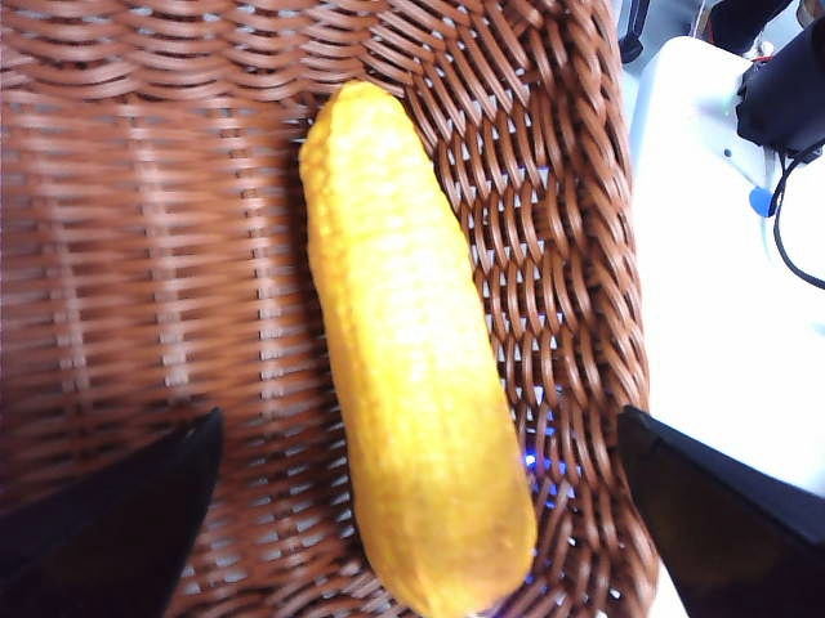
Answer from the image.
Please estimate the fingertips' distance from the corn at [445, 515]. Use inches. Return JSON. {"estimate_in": 0.9}
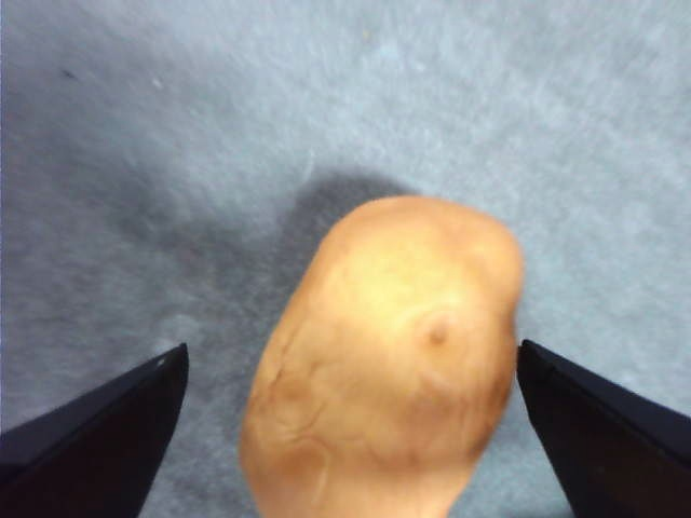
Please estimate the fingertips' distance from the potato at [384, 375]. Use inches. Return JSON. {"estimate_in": 0.9}
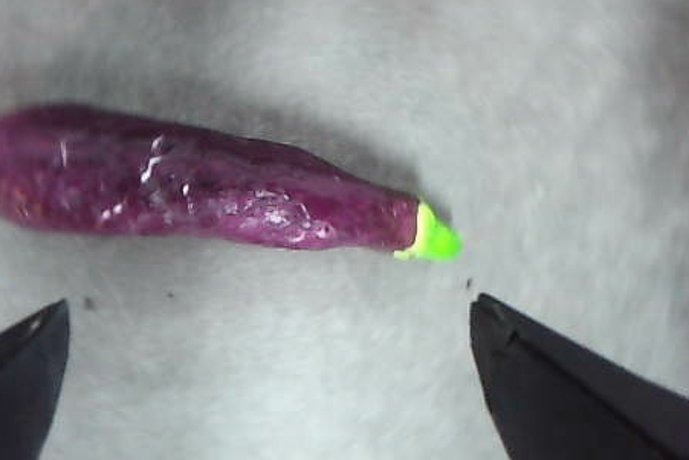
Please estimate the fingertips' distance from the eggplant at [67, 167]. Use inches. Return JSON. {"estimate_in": 3.8}
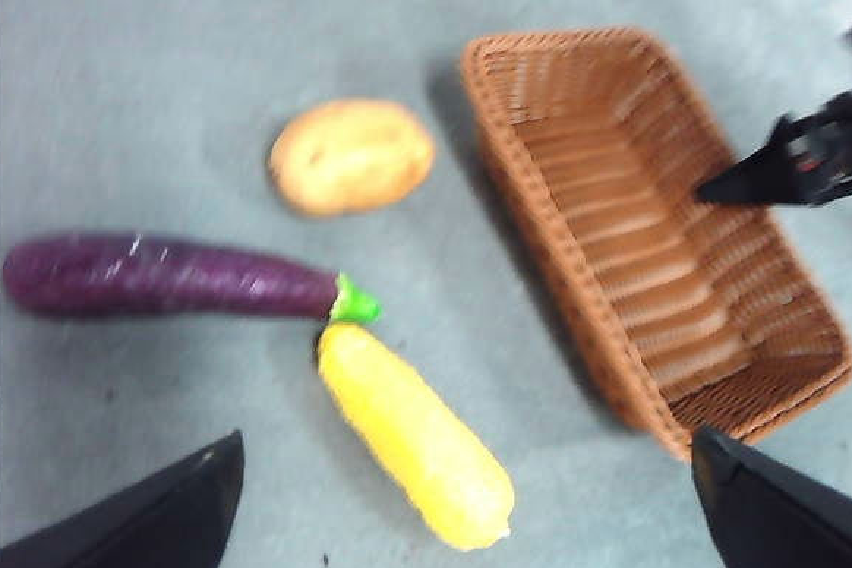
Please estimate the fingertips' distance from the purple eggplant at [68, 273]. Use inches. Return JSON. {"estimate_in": 9.3}
